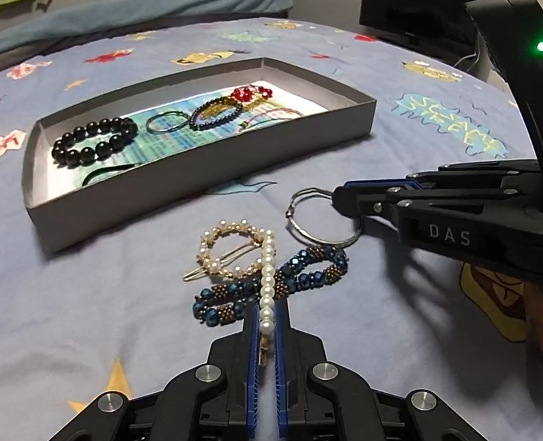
Q: How far is the spot at pixel <406, 35> from where the picture was taken?
A: roughly 51.9 inches
Q: Depth estimate for the spot at pixel <394, 424>, please.
A: roughly 2.4 inches
Q: depth of the spot at pixel <70, 323>
A: roughly 5.1 inches
